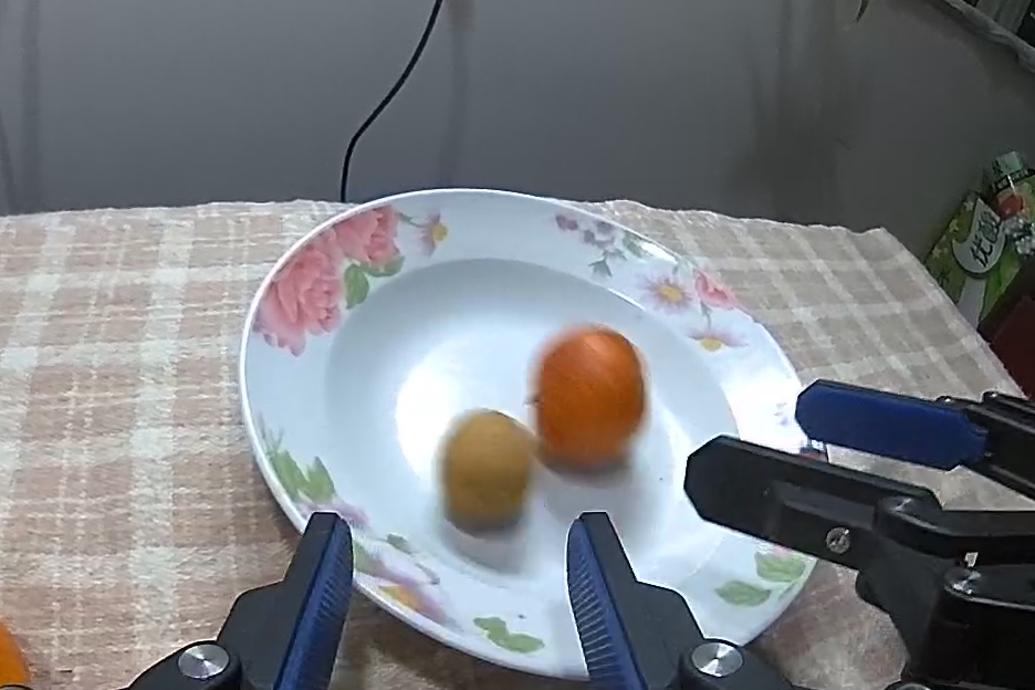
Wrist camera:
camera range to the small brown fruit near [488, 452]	6.6 in.
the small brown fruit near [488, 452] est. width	0.9 in.
